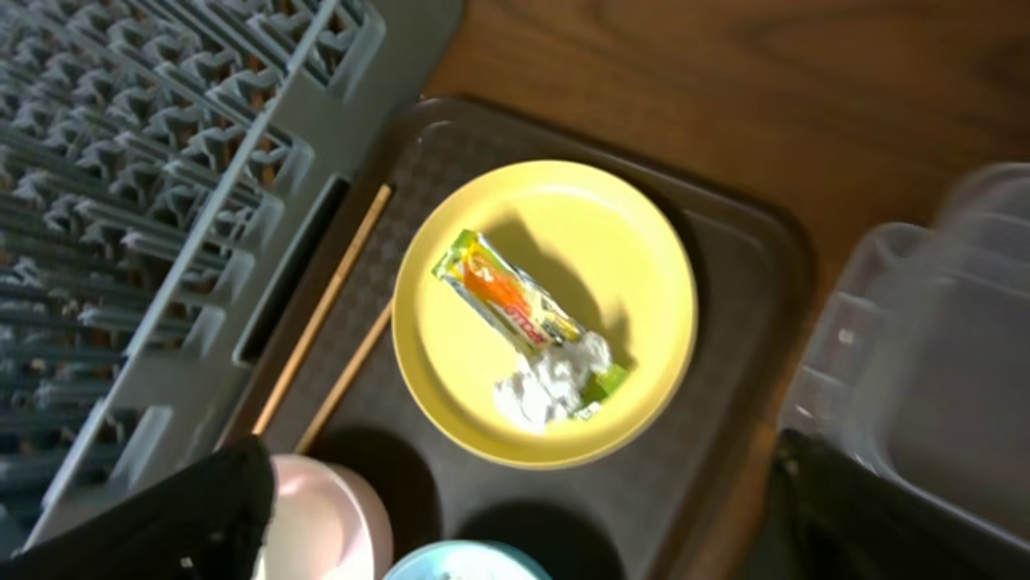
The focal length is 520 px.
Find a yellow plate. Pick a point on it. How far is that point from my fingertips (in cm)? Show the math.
Where the fingertips would meet: pixel (508, 479), depth ≈ 9.5 cm
Yellow plate: pixel (567, 219), depth ≈ 33.3 cm
Ahead = object depth − fingertip depth = 33.3 − 9.5 = 23.8 cm
Right of the fingertips ≈ 3.7 cm
Down from the fingertips ≈ -7.8 cm
Distance = √(ahead² + right² + down²) = √(23.8² + 3.7² + (-7.8)²) = 25.3 cm
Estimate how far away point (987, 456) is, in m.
0.238
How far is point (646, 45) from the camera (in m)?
0.353
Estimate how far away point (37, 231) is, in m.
0.456
